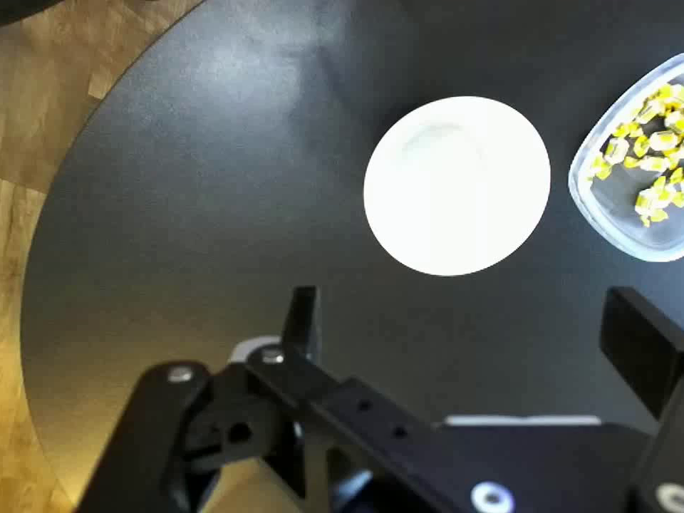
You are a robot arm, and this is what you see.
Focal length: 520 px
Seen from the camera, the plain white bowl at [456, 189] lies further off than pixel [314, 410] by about 42.5 centimeters.
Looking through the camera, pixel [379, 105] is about 48.6 centimeters away.
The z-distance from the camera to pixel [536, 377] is 61.9 centimeters.
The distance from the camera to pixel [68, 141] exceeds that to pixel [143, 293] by 61.8 centimeters.
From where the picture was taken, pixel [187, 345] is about 57.7 centimeters away.
